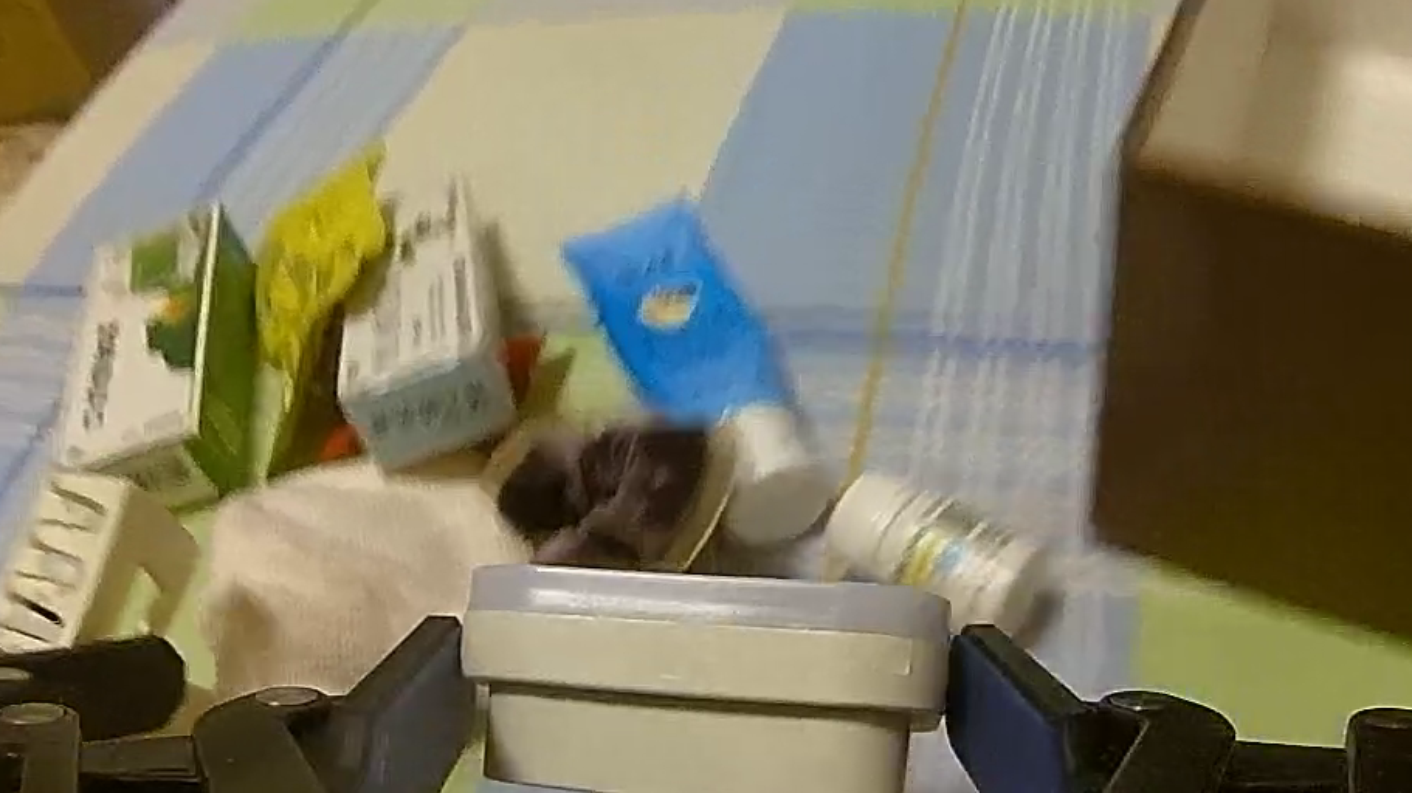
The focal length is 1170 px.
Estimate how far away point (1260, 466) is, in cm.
22.3
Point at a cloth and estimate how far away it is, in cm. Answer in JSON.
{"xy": [323, 566], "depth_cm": 25.0}
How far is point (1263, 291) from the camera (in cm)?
19.2
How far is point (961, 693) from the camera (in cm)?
12.4
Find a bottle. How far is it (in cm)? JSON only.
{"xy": [890, 530], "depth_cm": 26.3}
